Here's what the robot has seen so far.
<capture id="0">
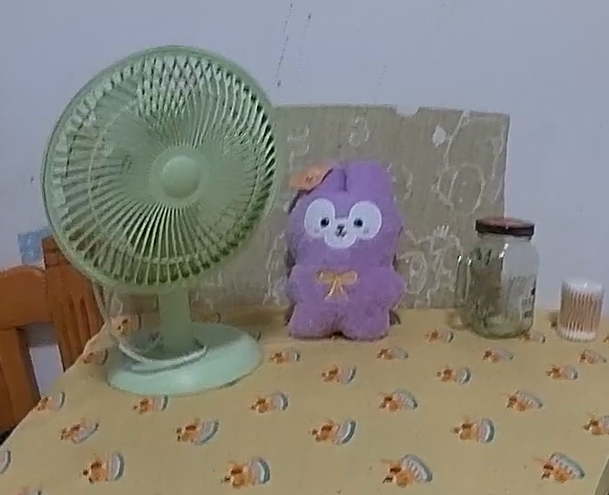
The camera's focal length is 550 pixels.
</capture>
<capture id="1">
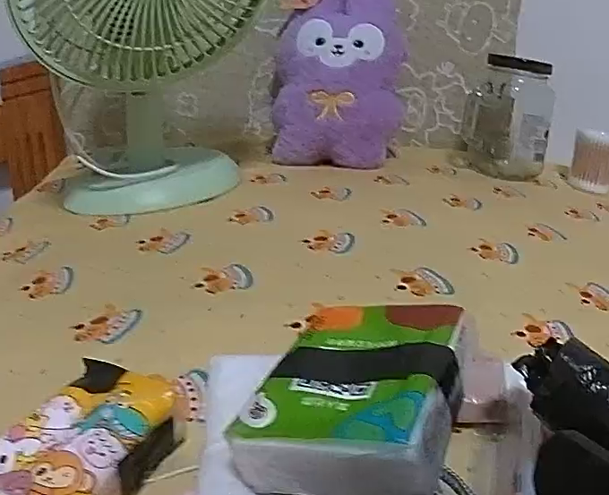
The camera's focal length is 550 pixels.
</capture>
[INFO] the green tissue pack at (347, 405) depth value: 13.9 cm
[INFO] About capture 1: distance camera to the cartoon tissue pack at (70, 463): 15.5 cm
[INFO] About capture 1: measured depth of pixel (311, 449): 12.9 cm
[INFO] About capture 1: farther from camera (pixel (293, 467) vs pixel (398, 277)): Pixel (398, 277)
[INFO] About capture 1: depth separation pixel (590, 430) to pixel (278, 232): 26.1 cm
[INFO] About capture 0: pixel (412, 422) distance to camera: 44.4 cm
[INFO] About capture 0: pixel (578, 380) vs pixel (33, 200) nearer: Pixel (578, 380)
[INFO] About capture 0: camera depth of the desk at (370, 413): 46.1 cm
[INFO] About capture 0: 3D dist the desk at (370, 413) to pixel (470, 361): 16.7 cm
